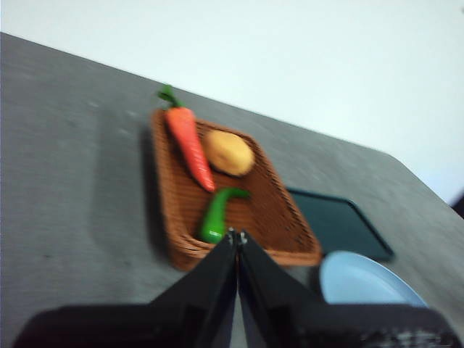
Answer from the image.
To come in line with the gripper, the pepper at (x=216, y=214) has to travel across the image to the right.
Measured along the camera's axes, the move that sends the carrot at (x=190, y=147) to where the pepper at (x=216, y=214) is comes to 4.3cm to the right, 8.8cm down and 7.7cm back.
